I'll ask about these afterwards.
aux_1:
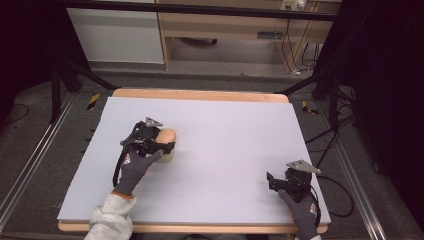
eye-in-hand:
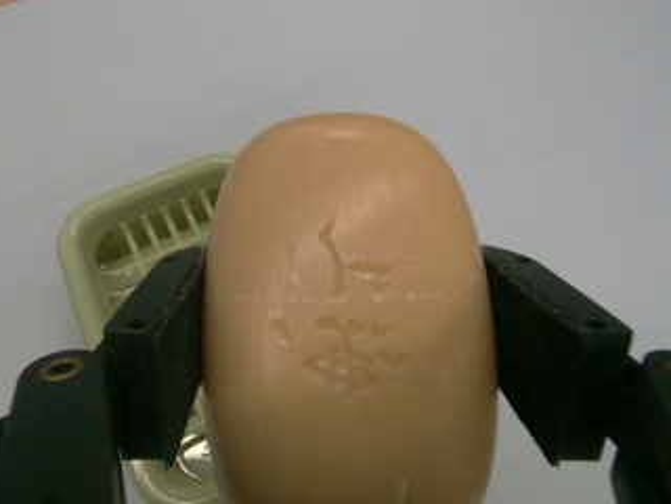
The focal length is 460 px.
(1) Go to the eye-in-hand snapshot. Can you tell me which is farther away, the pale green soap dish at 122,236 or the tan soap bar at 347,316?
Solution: The pale green soap dish is deeper.
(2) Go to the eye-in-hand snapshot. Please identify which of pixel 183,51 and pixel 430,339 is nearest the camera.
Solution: Should be pixel 430,339.
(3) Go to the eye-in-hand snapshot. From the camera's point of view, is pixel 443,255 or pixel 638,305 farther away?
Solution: Pixel 638,305 is the farther one.
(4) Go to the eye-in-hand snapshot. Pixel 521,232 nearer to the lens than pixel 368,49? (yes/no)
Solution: yes
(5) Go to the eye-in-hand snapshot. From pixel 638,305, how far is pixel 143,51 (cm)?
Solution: It comes to 28.0 cm.
